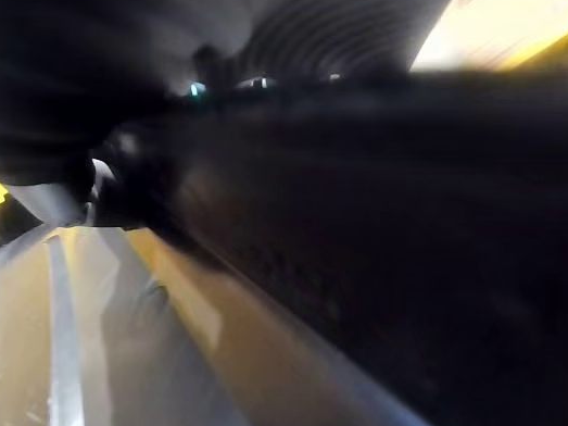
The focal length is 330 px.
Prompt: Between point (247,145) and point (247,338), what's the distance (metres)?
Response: 0.064

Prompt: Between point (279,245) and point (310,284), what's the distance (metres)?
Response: 0.010

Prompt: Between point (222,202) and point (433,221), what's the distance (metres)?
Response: 0.039

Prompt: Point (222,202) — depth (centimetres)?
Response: 6.7

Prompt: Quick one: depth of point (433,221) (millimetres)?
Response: 46

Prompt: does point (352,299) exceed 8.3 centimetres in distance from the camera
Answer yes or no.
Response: No

